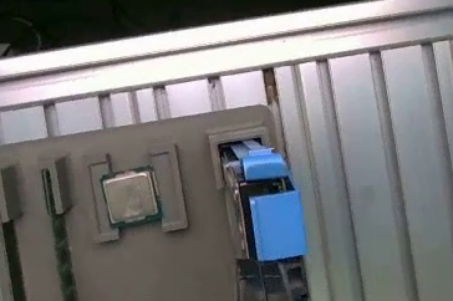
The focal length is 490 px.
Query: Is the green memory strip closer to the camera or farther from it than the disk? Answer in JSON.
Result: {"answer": "farther"}
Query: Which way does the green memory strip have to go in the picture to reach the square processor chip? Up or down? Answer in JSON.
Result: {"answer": "up"}
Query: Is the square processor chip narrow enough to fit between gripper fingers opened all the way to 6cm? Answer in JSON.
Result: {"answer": true}
